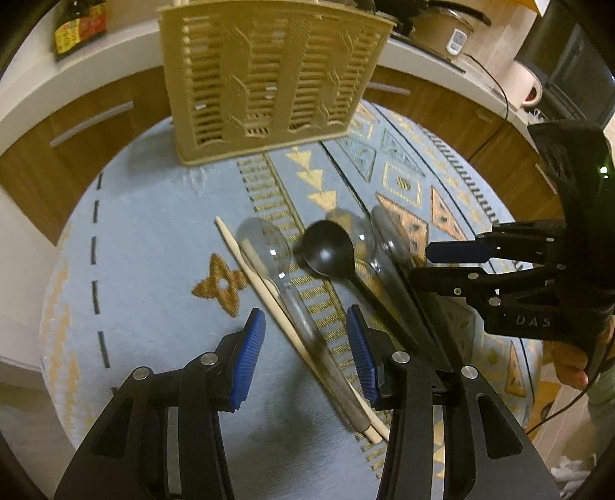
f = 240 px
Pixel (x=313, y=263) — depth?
The camera is separated from pixel (x=313, y=263) by 15.8 centimetres.
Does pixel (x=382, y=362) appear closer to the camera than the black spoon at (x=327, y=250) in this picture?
yep
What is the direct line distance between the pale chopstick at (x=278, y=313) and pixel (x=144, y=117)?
distance from the pale chopstick at (x=278, y=313) to pixel (x=144, y=117) is roughly 30.2 centimetres
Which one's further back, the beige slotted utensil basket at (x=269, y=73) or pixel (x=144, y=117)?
For the beige slotted utensil basket at (x=269, y=73) versus pixel (x=144, y=117), the deeper object is pixel (x=144, y=117).
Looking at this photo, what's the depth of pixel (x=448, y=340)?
Pixel (x=448, y=340) lies at roughly 16.3 centimetres from the camera.
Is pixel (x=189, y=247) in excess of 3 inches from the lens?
yep
